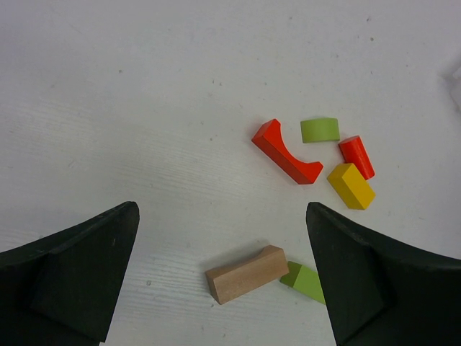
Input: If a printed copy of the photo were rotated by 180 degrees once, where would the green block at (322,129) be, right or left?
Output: Left.
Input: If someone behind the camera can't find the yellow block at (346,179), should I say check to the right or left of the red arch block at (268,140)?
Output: Right.
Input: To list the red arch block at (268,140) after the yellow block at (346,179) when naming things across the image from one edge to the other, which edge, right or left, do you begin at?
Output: Right.
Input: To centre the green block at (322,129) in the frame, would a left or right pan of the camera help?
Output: Right.
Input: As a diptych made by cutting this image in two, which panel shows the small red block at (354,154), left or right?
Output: Right.
